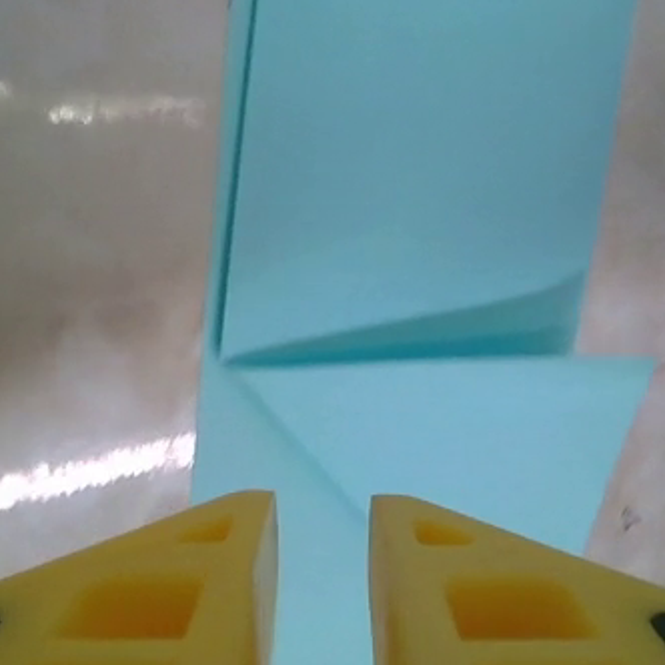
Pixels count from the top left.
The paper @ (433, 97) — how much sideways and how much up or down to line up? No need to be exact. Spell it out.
right: two centimetres and up: three centimetres
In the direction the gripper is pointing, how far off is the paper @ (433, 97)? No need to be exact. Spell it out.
seven centimetres
